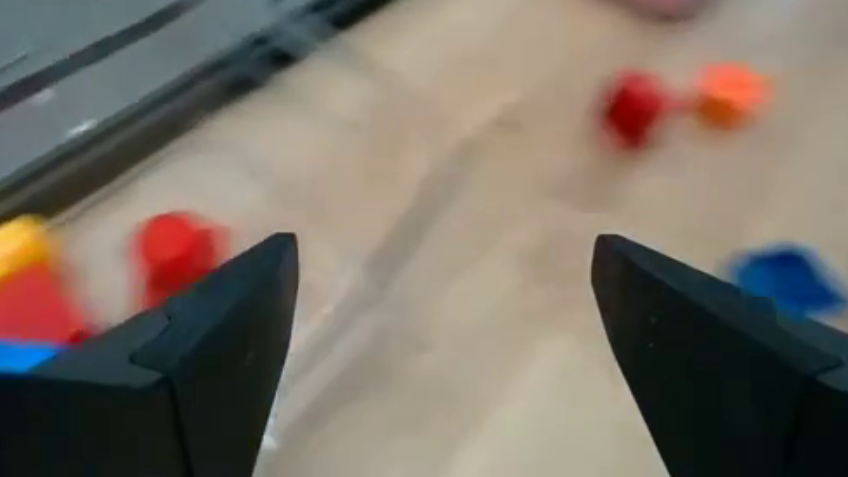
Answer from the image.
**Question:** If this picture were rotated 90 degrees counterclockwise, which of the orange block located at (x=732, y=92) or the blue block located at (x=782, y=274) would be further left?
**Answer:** The orange block.

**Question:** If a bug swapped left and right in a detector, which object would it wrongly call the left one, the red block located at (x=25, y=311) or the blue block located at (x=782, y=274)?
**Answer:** The blue block.

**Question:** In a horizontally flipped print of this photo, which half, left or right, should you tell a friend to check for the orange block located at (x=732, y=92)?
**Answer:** Left.

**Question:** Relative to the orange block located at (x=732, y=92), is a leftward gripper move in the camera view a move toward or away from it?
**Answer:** Away from.

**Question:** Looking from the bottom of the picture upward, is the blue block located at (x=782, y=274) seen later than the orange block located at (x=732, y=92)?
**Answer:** No.

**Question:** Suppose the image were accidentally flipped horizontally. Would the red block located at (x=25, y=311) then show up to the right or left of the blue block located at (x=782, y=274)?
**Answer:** Right.

